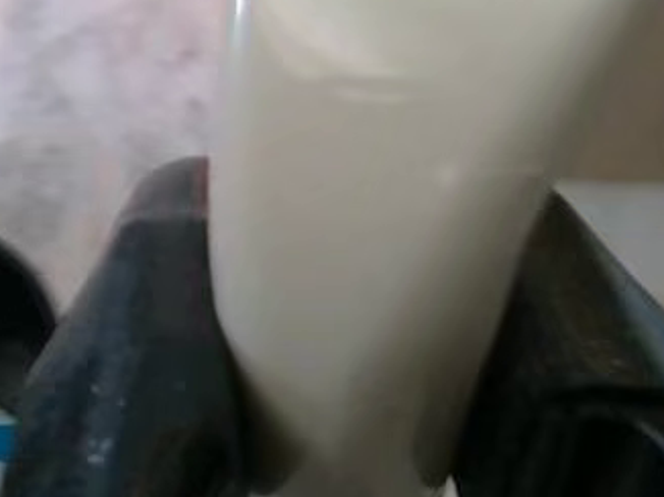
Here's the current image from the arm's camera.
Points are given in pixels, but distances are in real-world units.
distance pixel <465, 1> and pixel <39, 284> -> roughly 53.8 centimetres
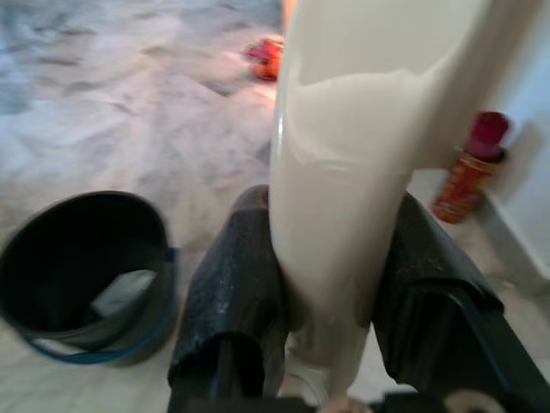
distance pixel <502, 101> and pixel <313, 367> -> roughly 105.3 centimetres
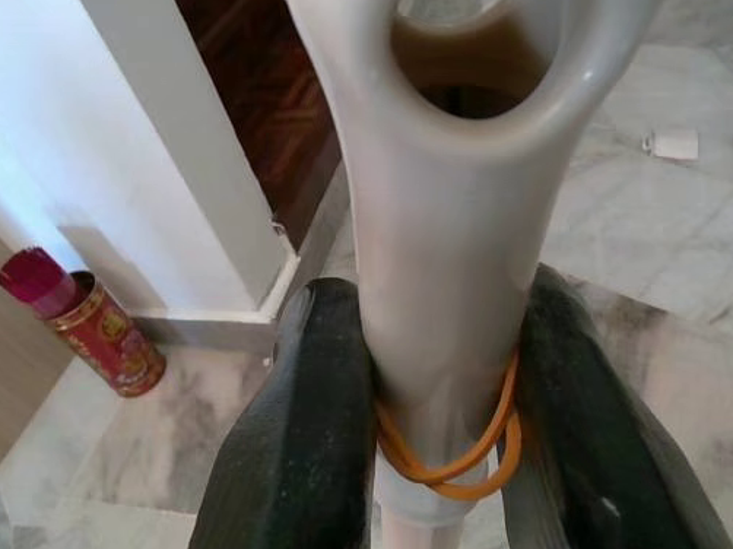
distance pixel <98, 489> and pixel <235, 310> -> roughly 36.0 centimetres
